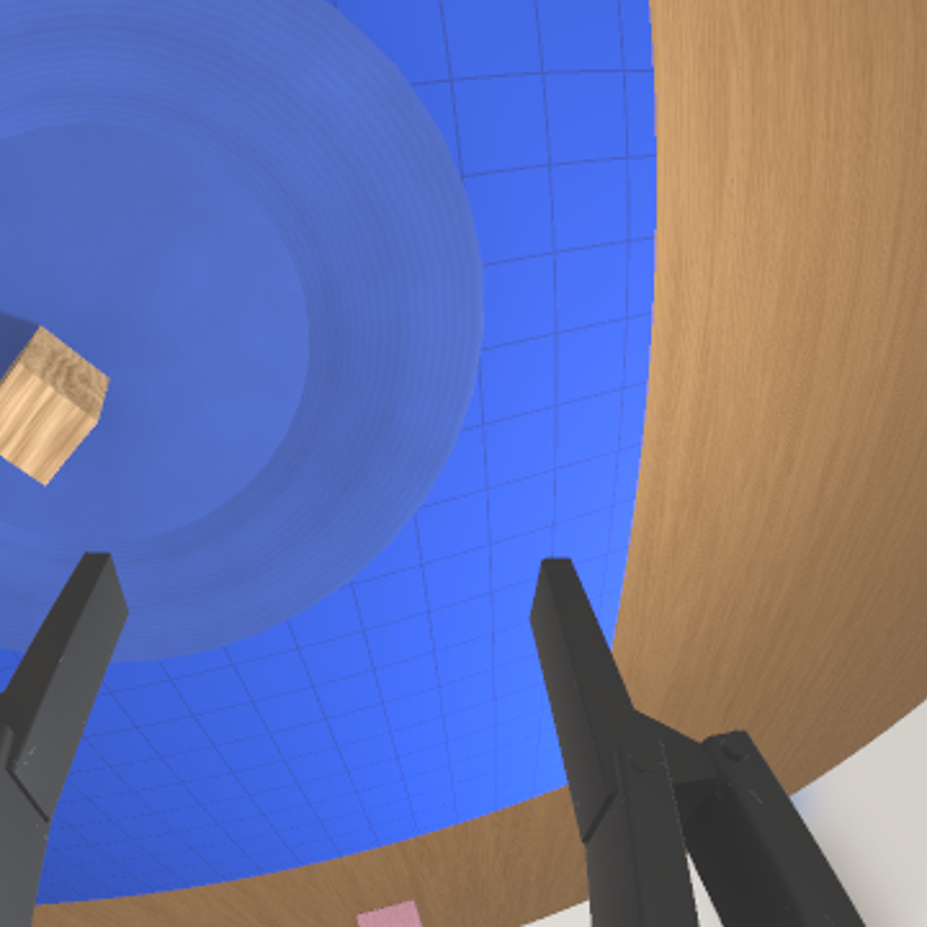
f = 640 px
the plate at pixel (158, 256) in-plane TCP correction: Left: 55mm; up: 44mm
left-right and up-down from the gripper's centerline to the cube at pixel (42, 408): Left: 84mm; up: 12mm
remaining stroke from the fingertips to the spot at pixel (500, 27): 121mm
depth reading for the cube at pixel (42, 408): 164mm
